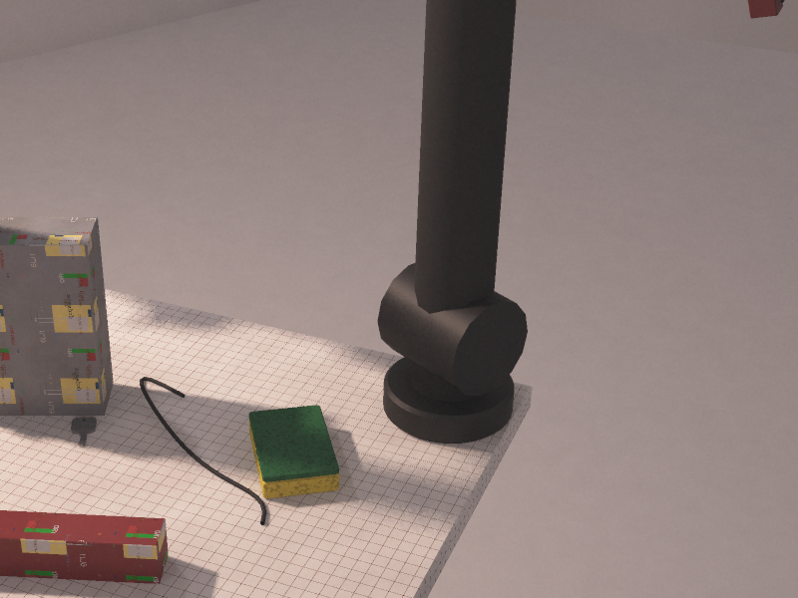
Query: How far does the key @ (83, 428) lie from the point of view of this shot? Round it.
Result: 4 ft
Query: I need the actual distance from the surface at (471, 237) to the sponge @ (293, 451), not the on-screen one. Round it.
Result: 1 ft
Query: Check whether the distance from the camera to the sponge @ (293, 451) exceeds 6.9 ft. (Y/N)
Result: N
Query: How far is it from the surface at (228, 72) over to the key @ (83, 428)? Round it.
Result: 12 ft
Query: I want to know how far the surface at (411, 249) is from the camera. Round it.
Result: 12 ft
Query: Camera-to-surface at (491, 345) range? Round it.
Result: 4 ft
